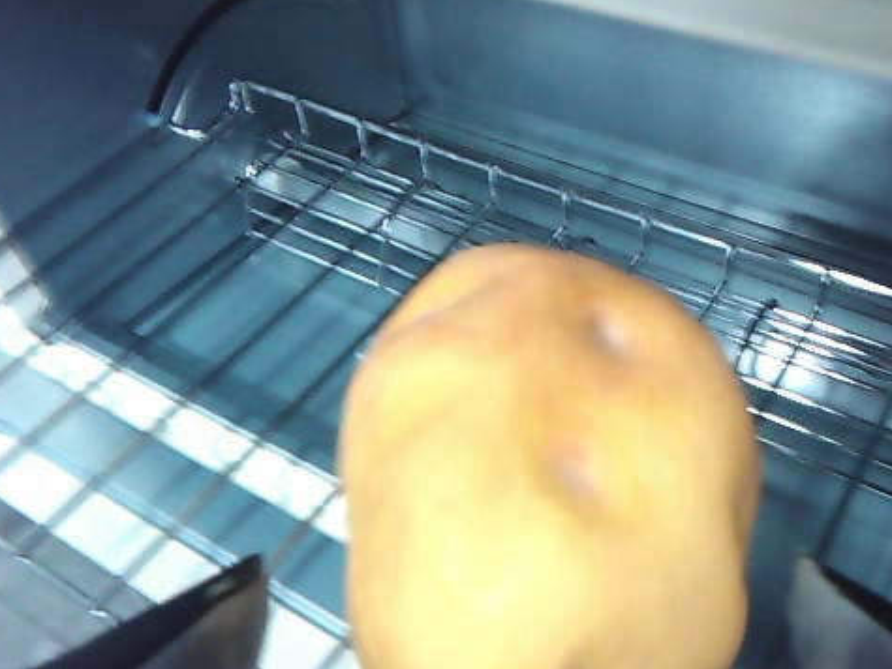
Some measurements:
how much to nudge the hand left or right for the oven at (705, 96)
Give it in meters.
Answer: 0.062 m right
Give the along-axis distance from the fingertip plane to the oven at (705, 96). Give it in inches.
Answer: About 8.2 in
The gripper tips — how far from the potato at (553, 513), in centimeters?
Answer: About 2.8 cm
